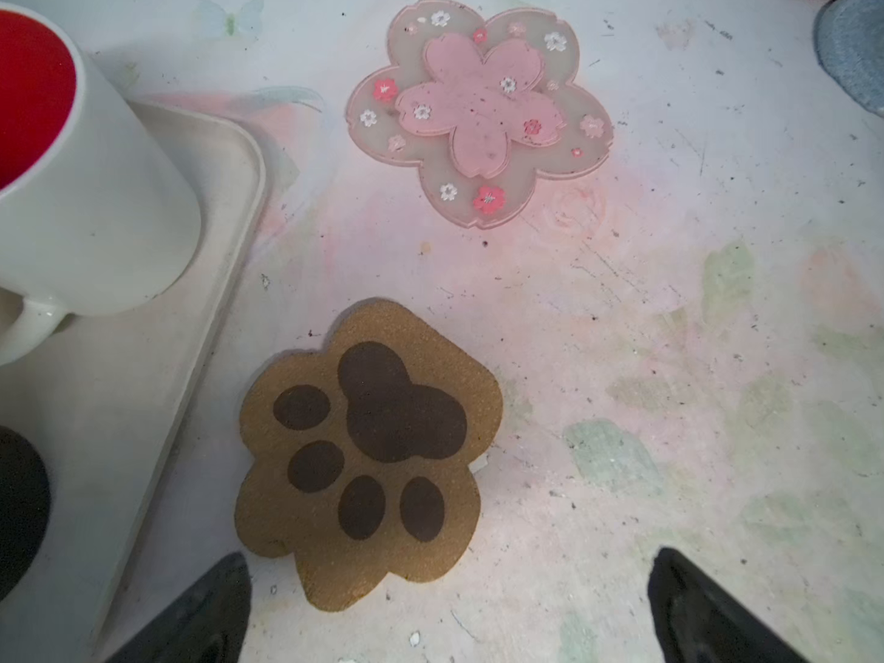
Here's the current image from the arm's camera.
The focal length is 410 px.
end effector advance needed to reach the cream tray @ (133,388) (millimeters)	93
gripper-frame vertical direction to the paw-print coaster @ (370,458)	down
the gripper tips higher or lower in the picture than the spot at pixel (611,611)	higher
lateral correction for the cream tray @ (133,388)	left
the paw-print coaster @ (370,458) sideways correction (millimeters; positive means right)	-37
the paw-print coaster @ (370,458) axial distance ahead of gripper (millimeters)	79
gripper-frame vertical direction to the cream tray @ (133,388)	down
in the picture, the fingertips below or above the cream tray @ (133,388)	below
